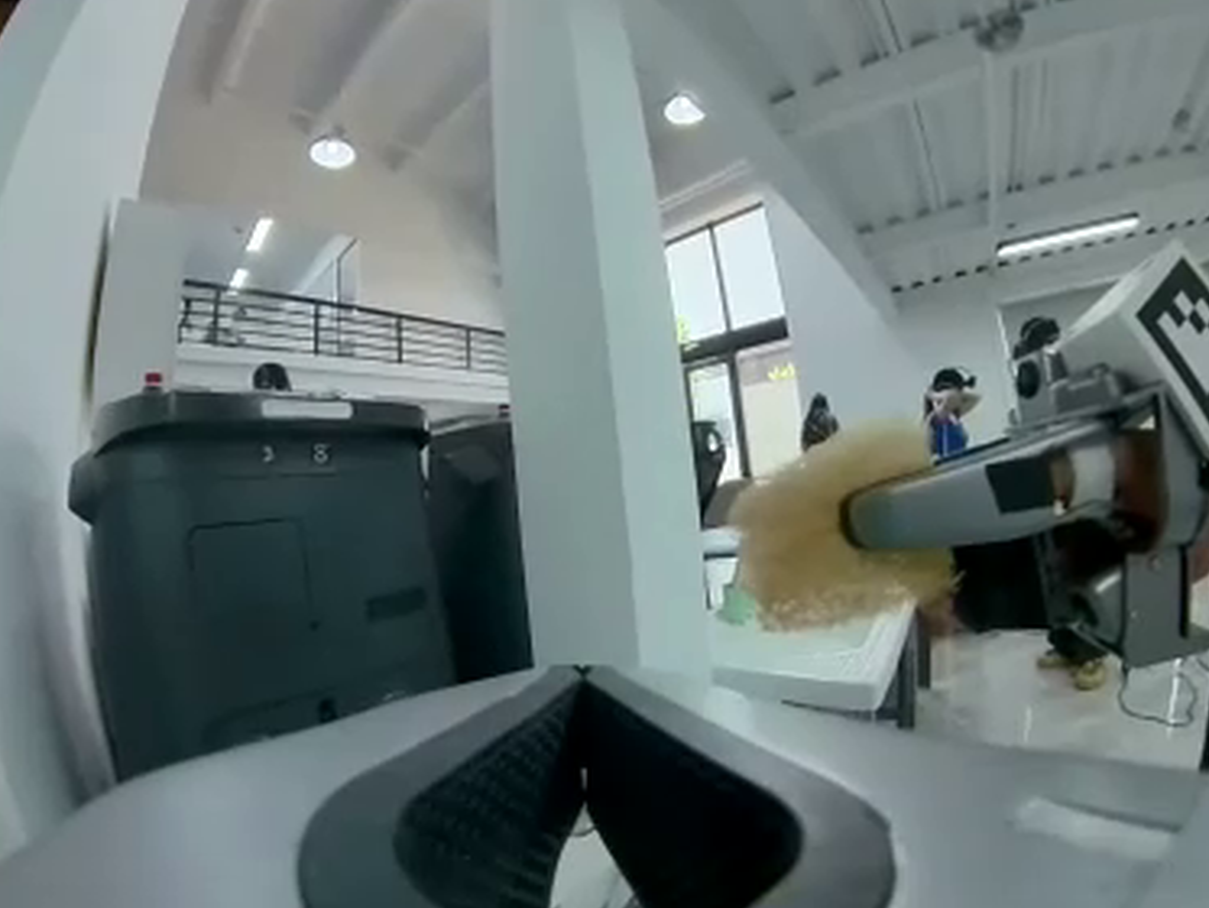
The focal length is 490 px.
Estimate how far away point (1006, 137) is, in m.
2.119
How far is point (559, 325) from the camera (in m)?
0.770
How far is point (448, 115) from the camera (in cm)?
414.3
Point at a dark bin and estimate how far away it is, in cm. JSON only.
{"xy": [264, 585], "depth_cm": 57.7}
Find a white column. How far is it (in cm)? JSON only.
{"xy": [568, 329], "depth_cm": 75.4}
